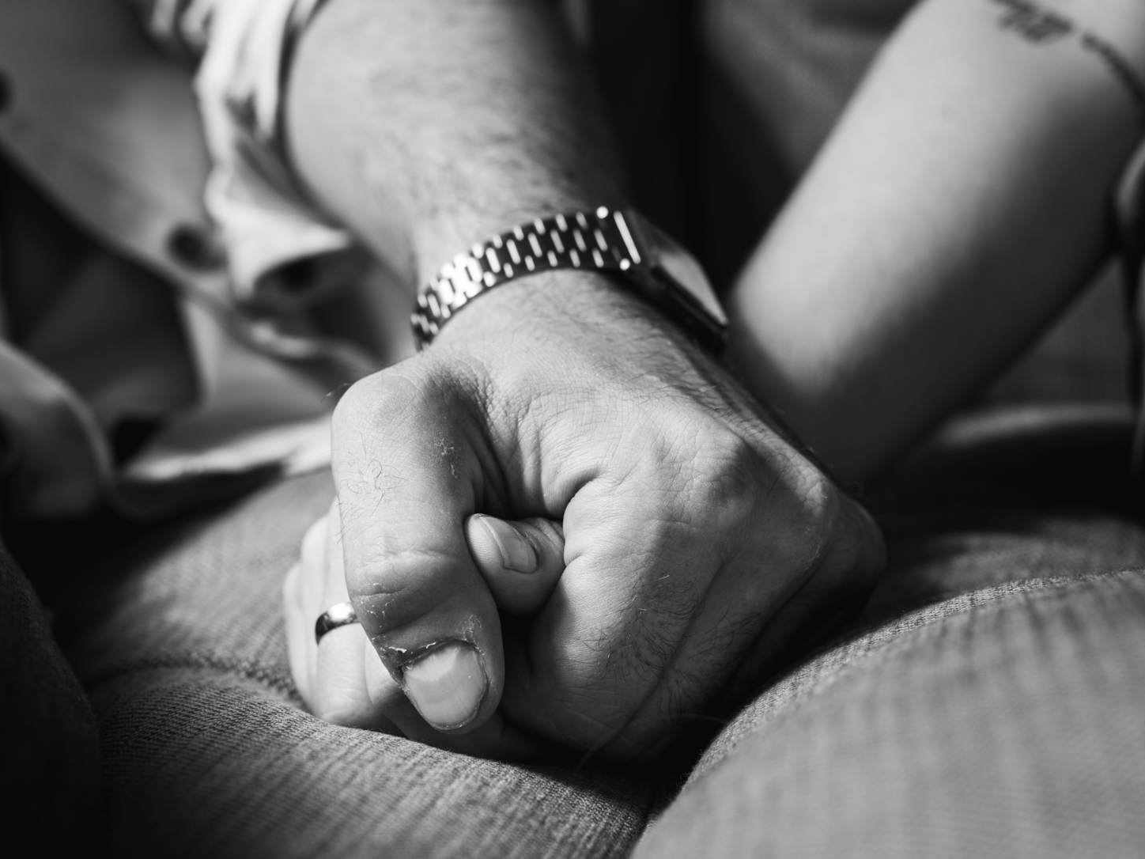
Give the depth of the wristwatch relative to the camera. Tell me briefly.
The camera is separated from the wristwatch by 328 mm.

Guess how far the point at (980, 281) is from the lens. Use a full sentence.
Measured from the camera, the point at (980, 281) is 379 mm away.

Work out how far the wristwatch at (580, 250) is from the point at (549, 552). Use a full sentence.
The point at (549, 552) lies at a distance from the wristwatch at (580, 250) of about 84 mm.

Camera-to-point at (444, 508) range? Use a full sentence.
From where the picture was taken, the point at (444, 508) is about 260 mm away.

